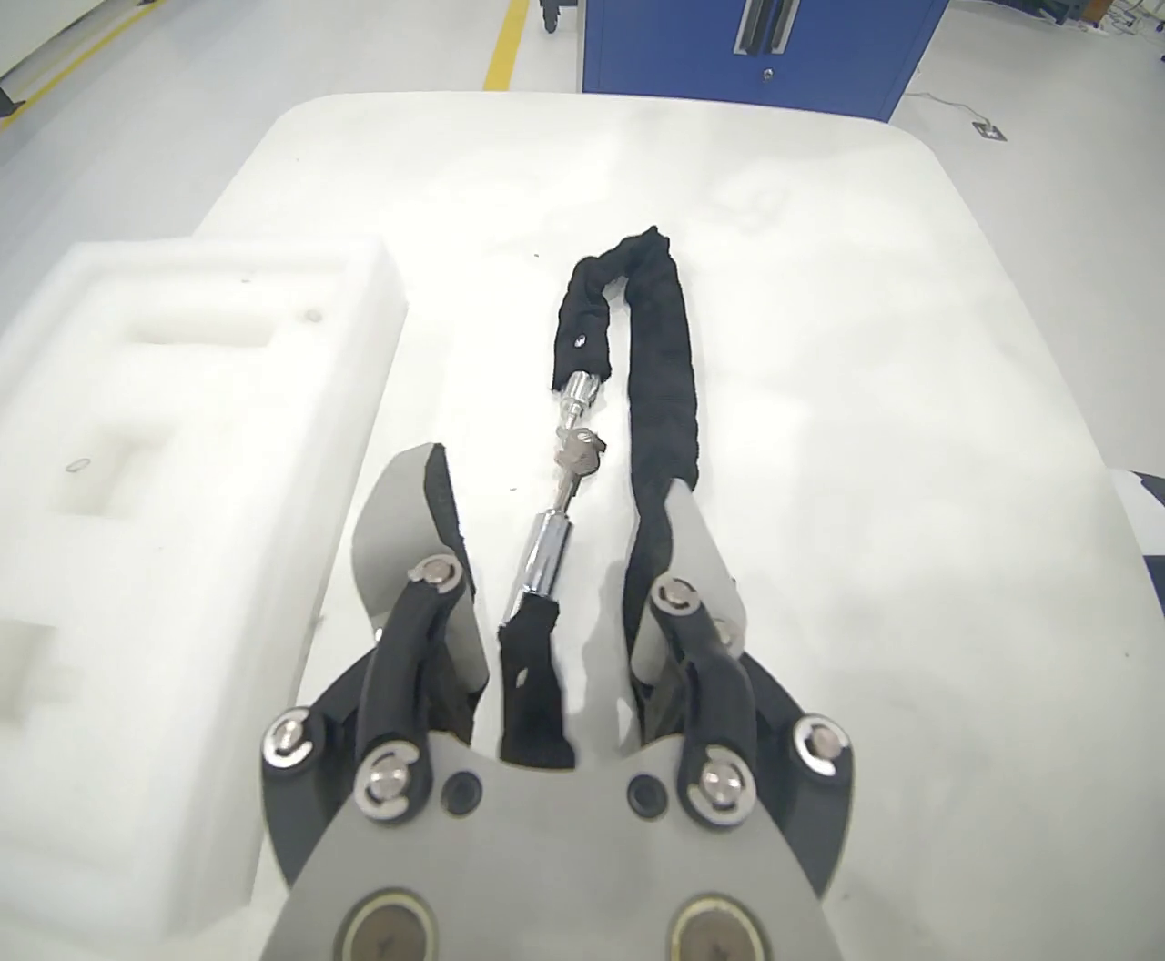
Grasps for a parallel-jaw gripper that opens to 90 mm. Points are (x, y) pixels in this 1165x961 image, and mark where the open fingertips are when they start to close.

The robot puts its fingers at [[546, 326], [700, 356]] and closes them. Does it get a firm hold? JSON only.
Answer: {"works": true}

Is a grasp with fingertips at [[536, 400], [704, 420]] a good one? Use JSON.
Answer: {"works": true}

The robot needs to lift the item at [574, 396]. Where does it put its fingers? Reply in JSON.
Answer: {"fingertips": [[542, 356], [702, 388]]}

